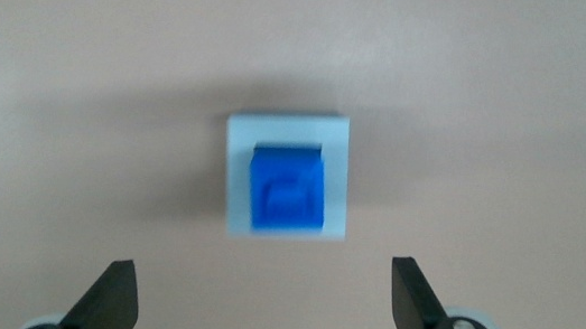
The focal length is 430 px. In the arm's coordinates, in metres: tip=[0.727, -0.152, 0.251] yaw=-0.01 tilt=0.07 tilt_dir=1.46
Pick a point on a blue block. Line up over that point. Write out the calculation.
Blue block: pixel (286, 174)
Where the gripper would land: (280, 172)
Error right in the picture ≈ 0.004 m
Error up in the picture ≈ -0.001 m
Picture right, in the arm's axes = (cos(yaw), sin(yaw)) = (cos(-0.01), sin(-0.01)) = (1.000, -0.010)
Picture up, in the arm's axes = (-sin(yaw), cos(yaw)) = (0.010, 1.000)
Move = error right * picture right + error up * picture up = 0.004 * (1.000, -0.010) + (-0.001) * (0.010, 1.000) = (0.004, -0.001) m
New position = tip + move = (0.727, -0.152) + (0.004, -0.001) = (0.731, -0.153) m
Length of the move = sqrt(0.004^2 + (-0.001)^2) = 0.004 m
Lined up to begin with (within 0.02 m)? 0.004 < 0.02, so yes
